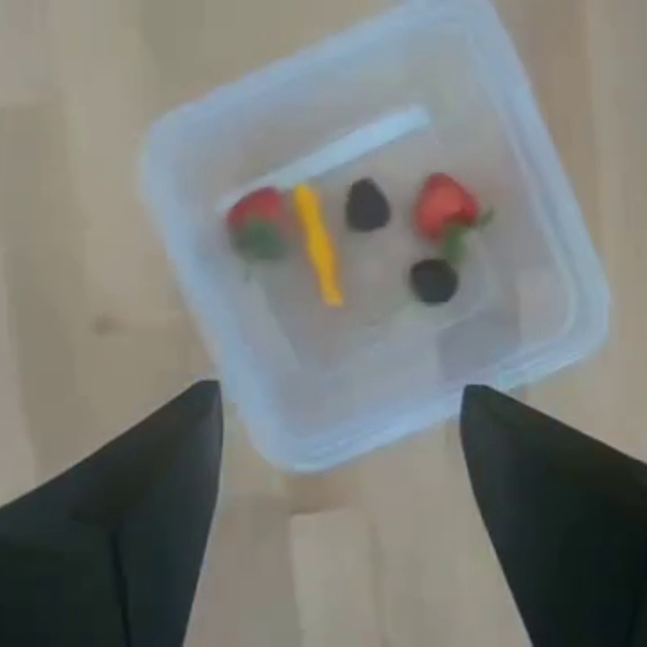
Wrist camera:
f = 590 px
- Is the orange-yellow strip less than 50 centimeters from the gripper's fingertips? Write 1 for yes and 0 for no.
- 1
